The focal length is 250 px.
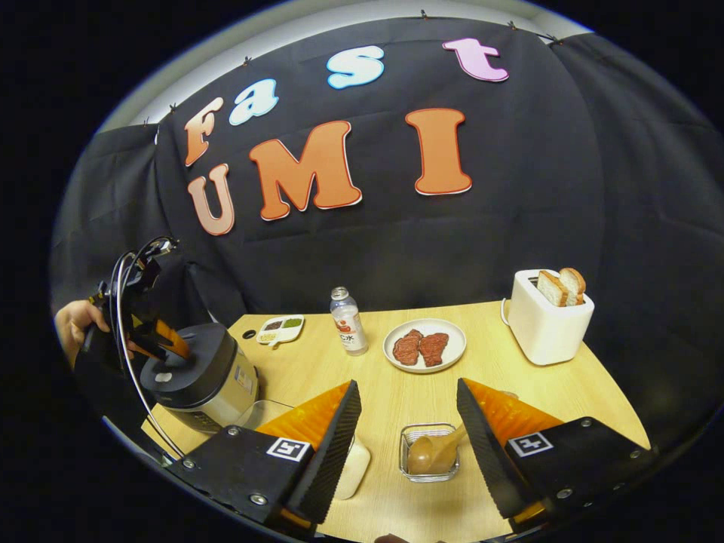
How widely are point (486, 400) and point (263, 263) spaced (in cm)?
87.2

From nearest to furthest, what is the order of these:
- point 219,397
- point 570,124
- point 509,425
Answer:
point 509,425 → point 219,397 → point 570,124

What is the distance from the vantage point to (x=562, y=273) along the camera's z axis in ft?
1.191

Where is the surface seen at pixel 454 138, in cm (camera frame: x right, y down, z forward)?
(23.7, -42.4, 54.1)

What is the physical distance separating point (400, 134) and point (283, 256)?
58.2cm

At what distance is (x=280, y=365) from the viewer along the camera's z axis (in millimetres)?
582

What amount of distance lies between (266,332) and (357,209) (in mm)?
534

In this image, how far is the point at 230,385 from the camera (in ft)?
1.153

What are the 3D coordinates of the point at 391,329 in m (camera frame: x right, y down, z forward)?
(0.078, 0.186, 0.657)

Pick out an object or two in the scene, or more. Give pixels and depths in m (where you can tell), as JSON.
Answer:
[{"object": "cooker", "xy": [202, 378]}, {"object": "wooden ladle", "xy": [429, 452], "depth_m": 0.198}]

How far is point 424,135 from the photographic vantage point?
55.8 centimetres

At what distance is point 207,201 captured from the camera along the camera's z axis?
751mm

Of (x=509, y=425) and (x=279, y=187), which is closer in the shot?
(x=509, y=425)

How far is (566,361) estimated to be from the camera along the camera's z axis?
0.339m

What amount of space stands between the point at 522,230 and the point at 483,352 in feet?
1.380

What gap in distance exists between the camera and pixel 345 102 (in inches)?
22.17

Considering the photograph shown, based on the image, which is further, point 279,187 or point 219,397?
point 279,187

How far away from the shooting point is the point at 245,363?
456mm
